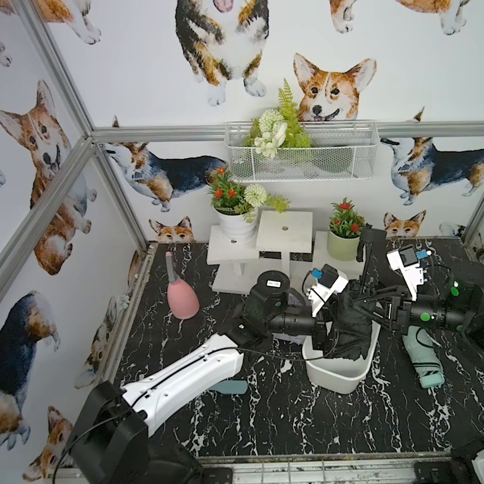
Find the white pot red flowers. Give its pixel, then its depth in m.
(235, 209), 0.905 m
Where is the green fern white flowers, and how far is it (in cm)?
(273, 130), 80.7 cm
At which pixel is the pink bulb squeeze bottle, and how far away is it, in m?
(184, 303), 0.998 m
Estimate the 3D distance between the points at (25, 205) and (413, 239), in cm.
114.6
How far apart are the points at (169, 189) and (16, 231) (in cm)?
48.3
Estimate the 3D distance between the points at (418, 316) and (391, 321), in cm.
4.7
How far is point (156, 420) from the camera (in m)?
0.447
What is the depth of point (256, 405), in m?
0.873
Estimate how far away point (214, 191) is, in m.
0.941
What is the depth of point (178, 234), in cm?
125.7
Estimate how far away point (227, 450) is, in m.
0.807
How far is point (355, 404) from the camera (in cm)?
87.3
